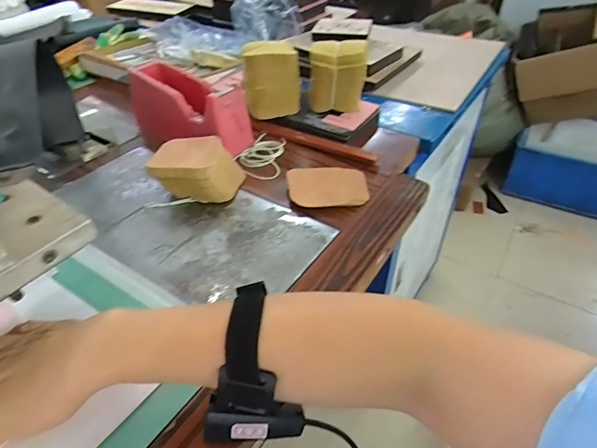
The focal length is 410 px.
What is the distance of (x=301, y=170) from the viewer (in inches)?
21.14

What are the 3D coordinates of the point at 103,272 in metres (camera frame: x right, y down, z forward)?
(-0.202, 0.051, 0.423)

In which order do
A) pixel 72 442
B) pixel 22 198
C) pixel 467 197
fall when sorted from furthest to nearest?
pixel 467 197 > pixel 22 198 > pixel 72 442

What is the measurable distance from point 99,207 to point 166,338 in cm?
31.8

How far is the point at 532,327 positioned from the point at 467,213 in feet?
1.753

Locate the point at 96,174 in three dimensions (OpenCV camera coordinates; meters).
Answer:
(-0.277, -0.068, 0.559)

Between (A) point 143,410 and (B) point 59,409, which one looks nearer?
(B) point 59,409

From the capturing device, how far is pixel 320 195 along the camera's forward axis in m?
0.507

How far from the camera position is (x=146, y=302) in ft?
1.289

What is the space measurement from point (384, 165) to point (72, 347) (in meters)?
0.507

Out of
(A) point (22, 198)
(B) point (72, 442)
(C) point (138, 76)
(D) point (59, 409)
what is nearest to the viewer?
(D) point (59, 409)

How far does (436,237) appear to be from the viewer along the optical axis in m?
1.201

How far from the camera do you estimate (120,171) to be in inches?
22.27

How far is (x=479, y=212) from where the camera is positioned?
173.5 centimetres

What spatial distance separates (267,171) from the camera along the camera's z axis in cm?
56.5

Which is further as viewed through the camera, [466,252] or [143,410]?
[466,252]

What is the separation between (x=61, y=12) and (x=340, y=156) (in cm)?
82.3

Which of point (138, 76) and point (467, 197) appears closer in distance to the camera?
point (138, 76)

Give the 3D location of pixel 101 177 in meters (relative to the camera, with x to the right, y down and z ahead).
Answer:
(-0.268, -0.063, 0.554)

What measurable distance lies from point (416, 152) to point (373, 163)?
106mm

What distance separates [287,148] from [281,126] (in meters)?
0.045

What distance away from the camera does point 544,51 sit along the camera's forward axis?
4.917 feet

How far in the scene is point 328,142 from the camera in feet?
1.956
